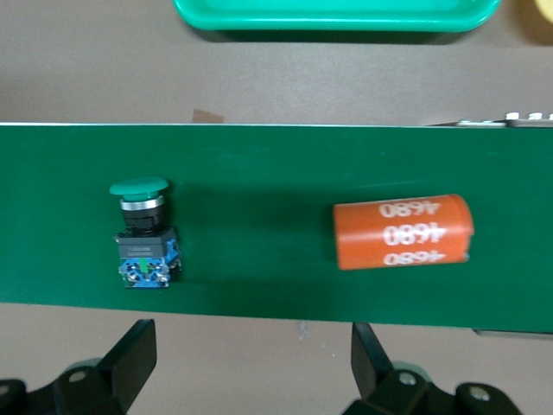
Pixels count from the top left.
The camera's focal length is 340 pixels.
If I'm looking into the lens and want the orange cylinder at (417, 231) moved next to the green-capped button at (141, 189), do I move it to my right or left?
right

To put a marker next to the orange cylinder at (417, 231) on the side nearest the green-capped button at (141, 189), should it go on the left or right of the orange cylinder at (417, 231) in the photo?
left

